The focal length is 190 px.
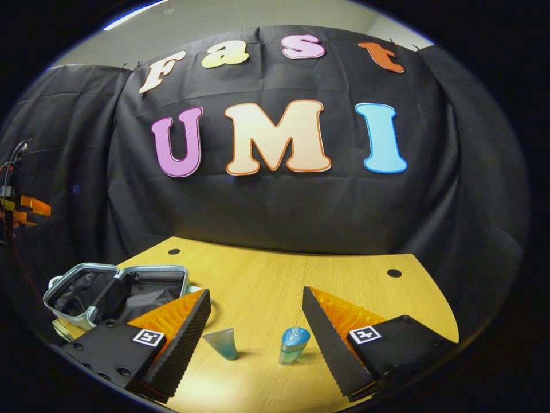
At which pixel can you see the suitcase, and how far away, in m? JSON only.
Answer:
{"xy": [117, 292], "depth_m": 0.298}

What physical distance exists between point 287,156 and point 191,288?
55.6cm

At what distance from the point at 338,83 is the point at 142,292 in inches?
43.75

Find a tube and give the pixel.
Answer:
[224, 343]

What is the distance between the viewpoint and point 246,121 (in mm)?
611

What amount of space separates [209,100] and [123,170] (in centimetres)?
60.0

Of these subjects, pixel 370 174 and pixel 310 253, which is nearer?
pixel 370 174

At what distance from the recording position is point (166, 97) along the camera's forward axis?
629 millimetres

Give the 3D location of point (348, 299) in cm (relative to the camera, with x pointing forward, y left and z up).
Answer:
(41.8, -21.2, -28.8)

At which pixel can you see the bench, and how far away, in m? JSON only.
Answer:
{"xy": [291, 275], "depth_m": 0.547}

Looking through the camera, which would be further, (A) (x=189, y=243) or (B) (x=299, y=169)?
(A) (x=189, y=243)

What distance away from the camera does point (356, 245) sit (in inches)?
25.20

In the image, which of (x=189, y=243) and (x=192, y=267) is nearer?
(x=192, y=267)

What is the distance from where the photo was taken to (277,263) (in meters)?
0.617

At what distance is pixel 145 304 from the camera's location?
13.19 inches

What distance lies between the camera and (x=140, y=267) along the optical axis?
421 mm

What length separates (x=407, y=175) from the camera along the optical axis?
549 mm

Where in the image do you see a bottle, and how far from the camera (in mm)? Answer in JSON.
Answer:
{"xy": [293, 344], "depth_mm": 200}

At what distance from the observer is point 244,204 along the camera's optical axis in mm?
666

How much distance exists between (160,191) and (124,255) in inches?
23.17

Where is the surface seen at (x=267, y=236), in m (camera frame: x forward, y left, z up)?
(0.689, 0.029, -0.128)
